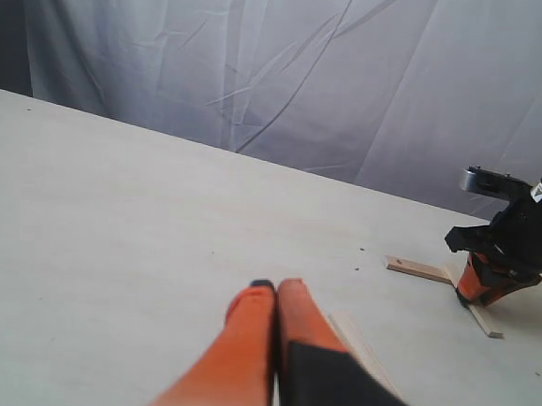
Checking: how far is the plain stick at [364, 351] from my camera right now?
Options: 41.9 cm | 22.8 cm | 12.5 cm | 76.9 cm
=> 41.9 cm
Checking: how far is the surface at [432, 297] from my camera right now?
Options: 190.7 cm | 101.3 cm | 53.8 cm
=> 53.8 cm
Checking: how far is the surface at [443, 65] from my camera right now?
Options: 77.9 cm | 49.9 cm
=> 77.9 cm
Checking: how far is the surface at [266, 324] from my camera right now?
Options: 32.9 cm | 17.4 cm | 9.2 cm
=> 9.2 cm
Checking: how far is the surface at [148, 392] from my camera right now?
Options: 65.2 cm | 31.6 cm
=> 31.6 cm
